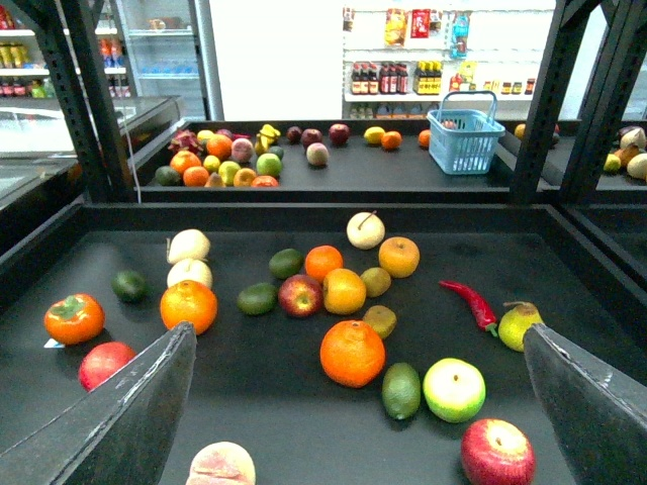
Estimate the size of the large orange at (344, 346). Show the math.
Real size ≈ 9.9 cm
Edge pixels: (328, 330), (375, 377)
Size in pixels = √((375 - 328)² + (377 - 330)²) = 66 px
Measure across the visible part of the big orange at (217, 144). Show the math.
Real size ≈ 10.1 cm
Edge pixels: (207, 139), (231, 152)
Size in pixels = √((231 - 207)² + (152 - 139)²) = 27 px
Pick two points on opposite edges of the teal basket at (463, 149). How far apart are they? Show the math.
Real size ≈ 26.7 cm
Edge pixels: (431, 132), (503, 132)
Size in pixels = 503 - 431 = 72 px
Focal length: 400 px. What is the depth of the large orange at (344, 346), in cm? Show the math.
Distance from the camera = focal length × real size / size in pixels = 400 × 9.9 / 66 = 60.0 cm
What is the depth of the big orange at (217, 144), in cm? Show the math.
Distance from the camera = focal length × real size / size in pixels = 400 × 10.1 / 27 = 149.6 cm
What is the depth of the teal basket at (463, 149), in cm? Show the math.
Distance from the camera = focal length × real size / size in pixels = 400 × 26.7 / 72 = 148.3 cm
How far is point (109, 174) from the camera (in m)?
1.026
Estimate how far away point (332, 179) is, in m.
1.420
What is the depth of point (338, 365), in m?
0.588
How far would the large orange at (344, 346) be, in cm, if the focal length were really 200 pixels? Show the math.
Distance from the camera = focal length × real size / size in pixels = 200 × 9.9 / 66 = 30.0 cm
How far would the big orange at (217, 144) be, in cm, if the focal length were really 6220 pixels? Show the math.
Distance from the camera = focal length × real size / size in pixels = 6220 × 10.1 / 27 = 2326.7 cm
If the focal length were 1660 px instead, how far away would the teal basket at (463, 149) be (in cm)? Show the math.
Distance from the camera = focal length × real size / size in pixels = 1660 × 26.7 / 72 = 615.6 cm
